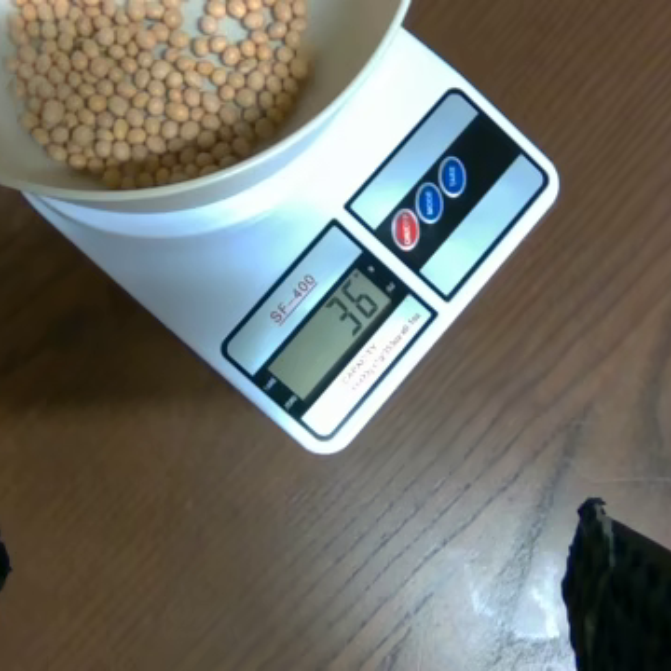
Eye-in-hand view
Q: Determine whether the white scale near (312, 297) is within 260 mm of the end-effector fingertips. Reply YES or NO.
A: YES
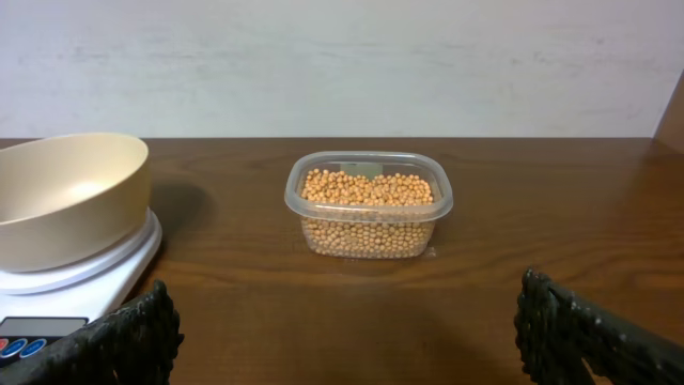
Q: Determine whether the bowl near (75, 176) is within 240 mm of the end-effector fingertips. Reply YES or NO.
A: NO
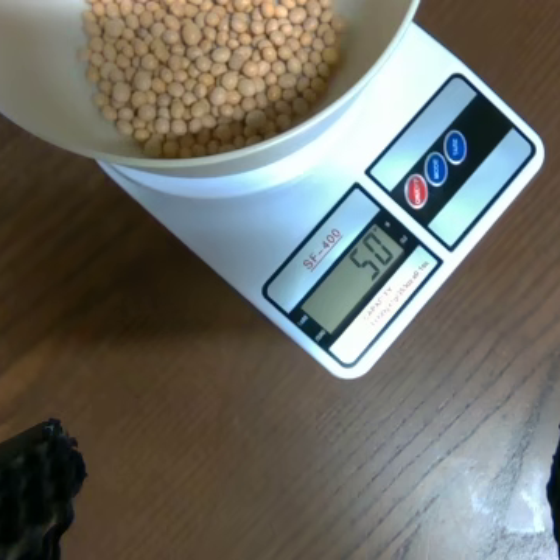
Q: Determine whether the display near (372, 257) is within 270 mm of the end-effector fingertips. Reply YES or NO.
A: YES
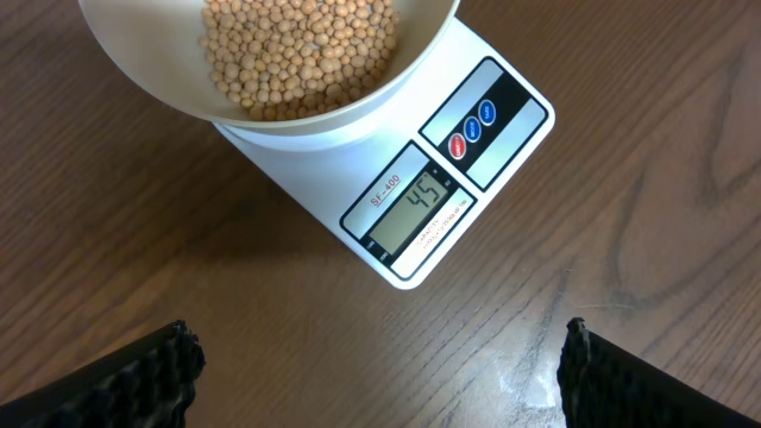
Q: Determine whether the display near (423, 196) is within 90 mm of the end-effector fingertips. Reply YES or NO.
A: NO
